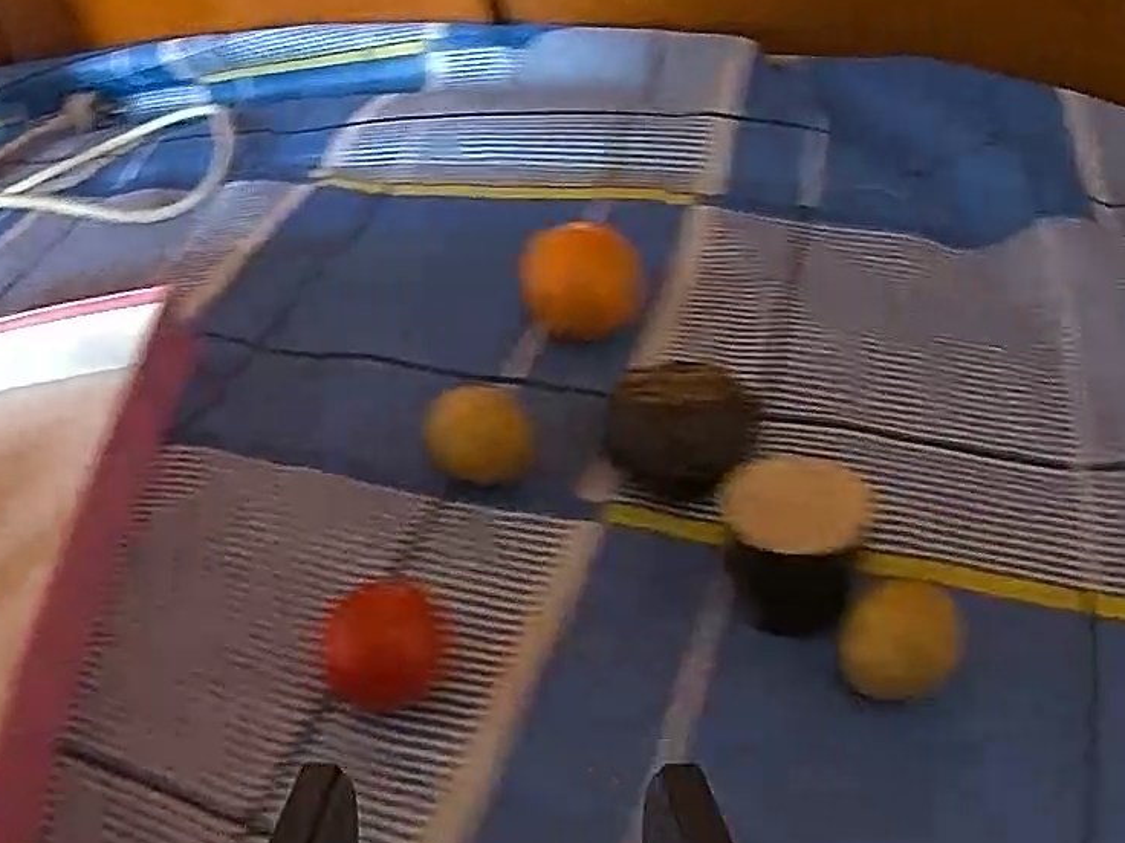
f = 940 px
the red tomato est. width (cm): 2.7
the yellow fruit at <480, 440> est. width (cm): 2.9
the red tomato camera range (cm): 20.4
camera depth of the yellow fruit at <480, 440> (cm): 25.1
